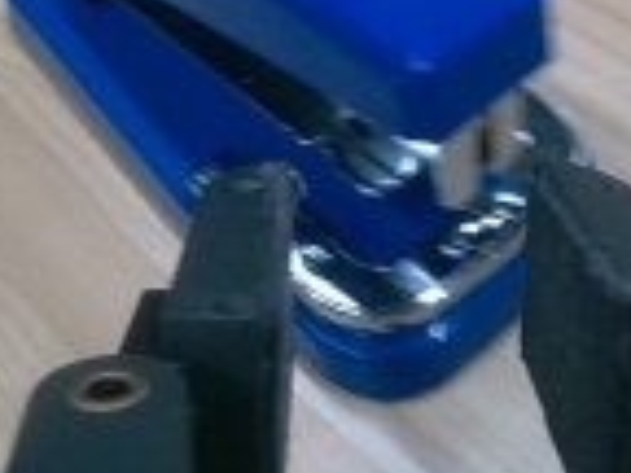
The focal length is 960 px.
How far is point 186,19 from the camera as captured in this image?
0.566 ft

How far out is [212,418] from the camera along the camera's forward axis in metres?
0.075

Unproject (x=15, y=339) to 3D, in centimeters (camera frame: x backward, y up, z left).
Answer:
(-16.3, -1.7, 5.1)

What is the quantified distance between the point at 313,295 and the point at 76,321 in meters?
0.044

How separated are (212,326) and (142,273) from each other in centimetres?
9.8

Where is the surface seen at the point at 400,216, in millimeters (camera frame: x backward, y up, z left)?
(-150, 3, -13)

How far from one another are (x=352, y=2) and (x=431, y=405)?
6.2 cm

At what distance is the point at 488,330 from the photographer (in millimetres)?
148

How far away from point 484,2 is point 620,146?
0.217 feet

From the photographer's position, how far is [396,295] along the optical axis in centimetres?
14.4

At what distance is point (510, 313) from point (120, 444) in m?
0.096

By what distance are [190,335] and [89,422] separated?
0.011 metres

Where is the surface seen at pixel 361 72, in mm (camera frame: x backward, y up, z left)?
(-117, 20, -6)

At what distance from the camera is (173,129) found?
0.566 ft

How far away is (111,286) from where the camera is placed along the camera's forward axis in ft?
0.549

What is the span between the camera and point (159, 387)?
0.069 m

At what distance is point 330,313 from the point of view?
0.476ft

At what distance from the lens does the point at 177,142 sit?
0.171 meters
